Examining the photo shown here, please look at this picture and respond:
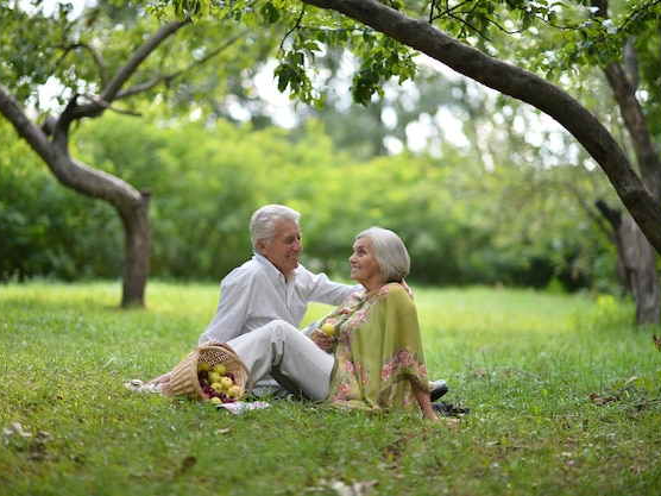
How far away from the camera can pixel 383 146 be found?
119ft

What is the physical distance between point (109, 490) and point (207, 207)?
1660 cm

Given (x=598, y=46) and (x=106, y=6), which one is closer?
(x=598, y=46)

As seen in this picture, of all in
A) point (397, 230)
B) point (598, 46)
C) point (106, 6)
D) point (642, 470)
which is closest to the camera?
point (642, 470)

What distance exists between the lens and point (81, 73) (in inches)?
482

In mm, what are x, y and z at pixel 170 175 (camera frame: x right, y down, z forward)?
(-3508, -1591, 20004)

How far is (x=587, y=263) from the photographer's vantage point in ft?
69.3

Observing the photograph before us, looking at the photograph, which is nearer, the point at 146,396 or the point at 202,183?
the point at 146,396

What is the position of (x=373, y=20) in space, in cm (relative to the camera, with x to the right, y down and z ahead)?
(25, -133, 535)

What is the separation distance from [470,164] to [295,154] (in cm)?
598

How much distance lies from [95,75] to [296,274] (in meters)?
7.35

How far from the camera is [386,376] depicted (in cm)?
551

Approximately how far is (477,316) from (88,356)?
28.5ft

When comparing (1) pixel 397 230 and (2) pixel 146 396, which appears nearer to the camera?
(2) pixel 146 396

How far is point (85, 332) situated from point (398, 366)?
4.68 metres

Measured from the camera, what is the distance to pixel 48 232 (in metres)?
18.2

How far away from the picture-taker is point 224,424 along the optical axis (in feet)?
16.9

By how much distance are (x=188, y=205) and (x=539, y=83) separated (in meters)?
16.0

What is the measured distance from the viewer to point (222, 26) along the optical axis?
12707 millimetres

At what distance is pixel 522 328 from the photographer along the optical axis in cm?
1296

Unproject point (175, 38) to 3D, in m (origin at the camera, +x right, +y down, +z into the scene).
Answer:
(-2.21, -2.98, 12.97)

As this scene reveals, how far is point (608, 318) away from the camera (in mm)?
13298

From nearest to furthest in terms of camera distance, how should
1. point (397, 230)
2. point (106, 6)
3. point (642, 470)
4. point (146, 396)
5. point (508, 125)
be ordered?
1. point (642, 470)
2. point (146, 396)
3. point (106, 6)
4. point (508, 125)
5. point (397, 230)
